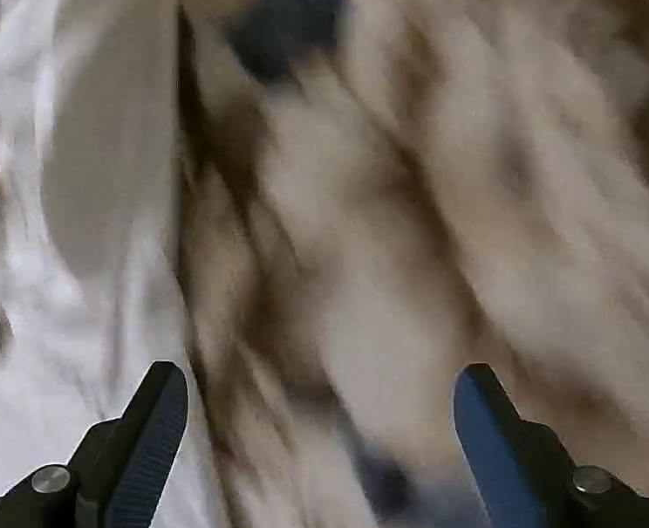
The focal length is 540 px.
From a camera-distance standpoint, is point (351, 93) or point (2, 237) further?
point (2, 237)

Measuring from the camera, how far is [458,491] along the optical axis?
167 millimetres

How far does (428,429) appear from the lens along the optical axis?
170 millimetres

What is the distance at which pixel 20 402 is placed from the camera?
11.84 inches

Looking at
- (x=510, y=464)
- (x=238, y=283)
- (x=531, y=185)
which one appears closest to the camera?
(x=510, y=464)

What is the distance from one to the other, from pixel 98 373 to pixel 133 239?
72 mm

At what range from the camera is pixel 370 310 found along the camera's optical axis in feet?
0.580

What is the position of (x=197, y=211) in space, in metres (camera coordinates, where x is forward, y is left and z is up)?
(0.208, 0.050, 0.021)

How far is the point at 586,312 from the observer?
0.463 ft

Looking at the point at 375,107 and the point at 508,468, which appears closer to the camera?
the point at 508,468

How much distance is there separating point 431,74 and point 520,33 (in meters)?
0.031

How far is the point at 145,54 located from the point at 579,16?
16.1cm

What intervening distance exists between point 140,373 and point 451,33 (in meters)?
0.178

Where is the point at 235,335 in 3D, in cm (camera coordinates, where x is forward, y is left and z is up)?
(20.5, 3.5, -2.8)

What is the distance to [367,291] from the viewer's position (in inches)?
6.95

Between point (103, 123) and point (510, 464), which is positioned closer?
point (510, 464)

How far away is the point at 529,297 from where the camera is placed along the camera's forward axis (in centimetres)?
15.0

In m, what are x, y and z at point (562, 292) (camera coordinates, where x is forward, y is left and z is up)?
(0.145, -0.069, -0.009)

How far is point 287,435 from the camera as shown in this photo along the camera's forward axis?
19.9 cm

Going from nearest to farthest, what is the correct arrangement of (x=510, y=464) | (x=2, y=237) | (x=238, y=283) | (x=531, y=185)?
(x=510, y=464)
(x=531, y=185)
(x=238, y=283)
(x=2, y=237)

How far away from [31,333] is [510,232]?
0.842ft

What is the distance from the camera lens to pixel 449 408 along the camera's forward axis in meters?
0.166

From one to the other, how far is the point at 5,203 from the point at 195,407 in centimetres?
18.0
